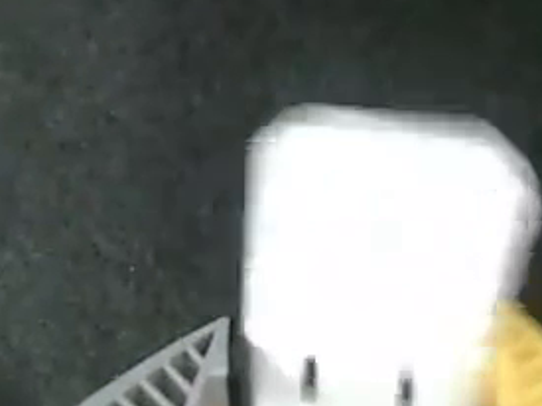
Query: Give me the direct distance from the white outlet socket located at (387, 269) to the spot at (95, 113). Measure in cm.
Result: Close to 5.0 cm.
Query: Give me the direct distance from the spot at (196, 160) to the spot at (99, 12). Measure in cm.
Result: Close to 2.4 cm.
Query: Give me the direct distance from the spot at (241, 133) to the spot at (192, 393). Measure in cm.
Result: Close to 3.8 cm.
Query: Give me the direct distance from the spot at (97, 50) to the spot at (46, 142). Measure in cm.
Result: Close to 1.5 cm.
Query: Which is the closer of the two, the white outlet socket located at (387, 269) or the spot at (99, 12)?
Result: The white outlet socket located at (387, 269) is in front.
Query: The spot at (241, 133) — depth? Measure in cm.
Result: 12.5 cm, roughly.
